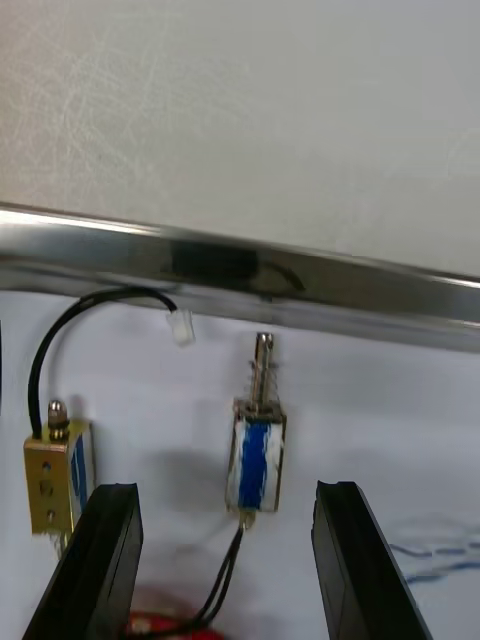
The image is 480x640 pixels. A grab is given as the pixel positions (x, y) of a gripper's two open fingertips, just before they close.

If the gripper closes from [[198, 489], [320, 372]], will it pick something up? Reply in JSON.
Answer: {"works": false, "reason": "slips"}

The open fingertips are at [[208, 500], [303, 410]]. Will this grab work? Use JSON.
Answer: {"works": false, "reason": "slips"}

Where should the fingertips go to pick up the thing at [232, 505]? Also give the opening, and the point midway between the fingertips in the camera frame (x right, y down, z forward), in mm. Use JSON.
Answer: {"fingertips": [[193, 453], [313, 461]], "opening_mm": 39, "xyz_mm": [8, 48, 127]}

